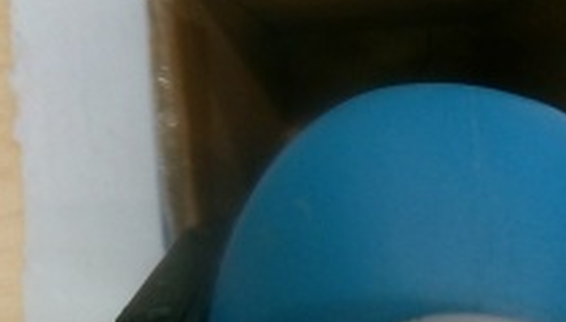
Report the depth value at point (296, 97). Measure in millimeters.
Around 290 mm.
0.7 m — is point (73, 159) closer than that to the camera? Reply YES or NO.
YES
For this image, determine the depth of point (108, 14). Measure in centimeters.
That's 30.0 cm.
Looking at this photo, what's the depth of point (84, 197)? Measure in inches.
The camera is 12.2 in from point (84, 197).
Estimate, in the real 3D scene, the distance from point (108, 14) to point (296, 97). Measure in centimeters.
They're about 9.9 cm apart.
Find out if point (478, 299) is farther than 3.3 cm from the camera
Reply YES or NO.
YES
